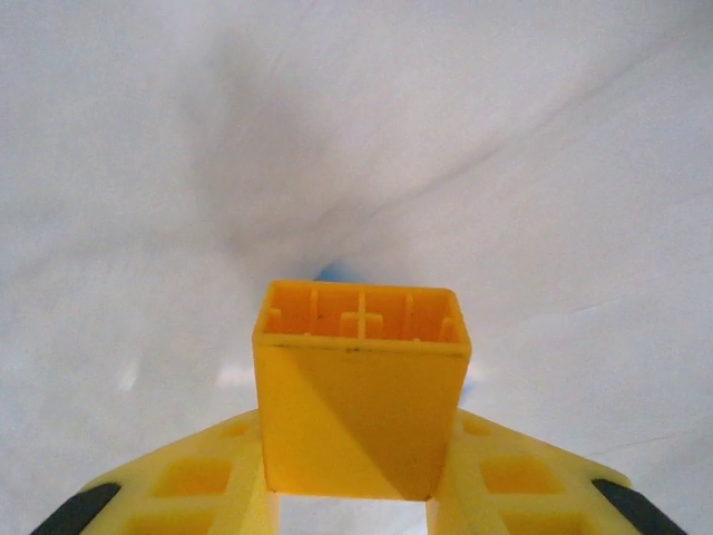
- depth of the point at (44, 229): 12.8 centimetres.
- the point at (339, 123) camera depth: 13.3 centimetres.
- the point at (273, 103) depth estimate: 12.8 centimetres.
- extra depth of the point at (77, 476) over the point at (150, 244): 2.4 centimetres.
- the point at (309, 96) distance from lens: 12.9 centimetres.
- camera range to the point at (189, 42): 11.9 centimetres.
